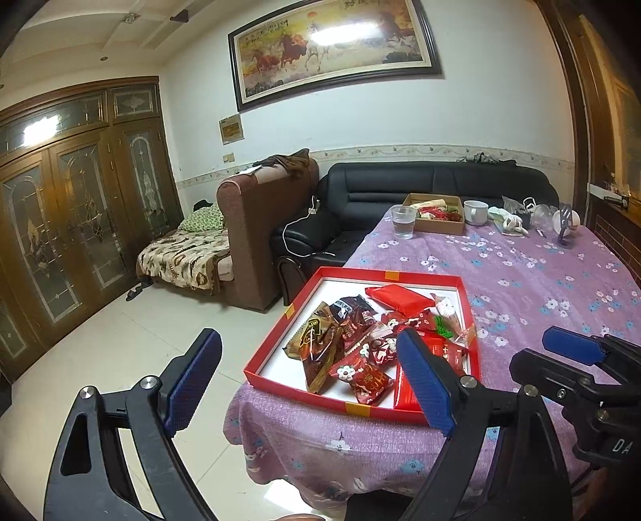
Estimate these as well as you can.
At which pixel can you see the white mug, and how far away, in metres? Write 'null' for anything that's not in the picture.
(476, 211), 0.60 m
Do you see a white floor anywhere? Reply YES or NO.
YES
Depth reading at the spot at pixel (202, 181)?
It's about 2.70 m away.
